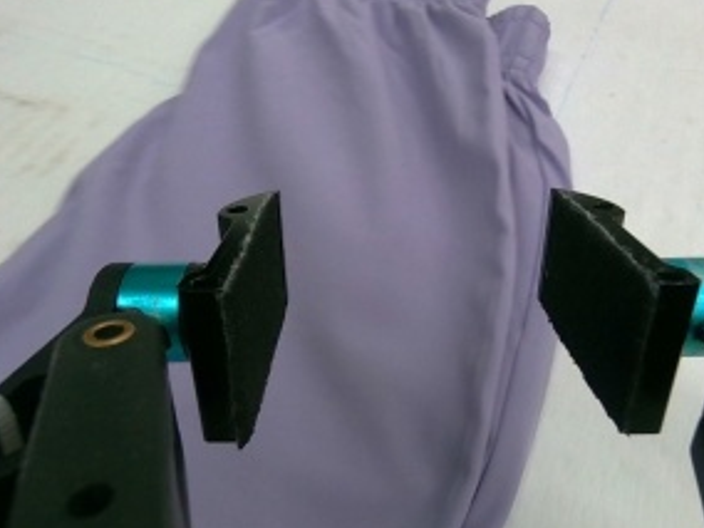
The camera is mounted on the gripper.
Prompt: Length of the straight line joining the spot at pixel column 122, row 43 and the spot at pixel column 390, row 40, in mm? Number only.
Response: 148

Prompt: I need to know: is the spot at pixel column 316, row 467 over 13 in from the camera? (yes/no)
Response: No

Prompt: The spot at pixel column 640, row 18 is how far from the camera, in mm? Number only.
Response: 258

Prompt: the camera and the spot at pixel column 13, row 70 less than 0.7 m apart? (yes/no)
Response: Yes

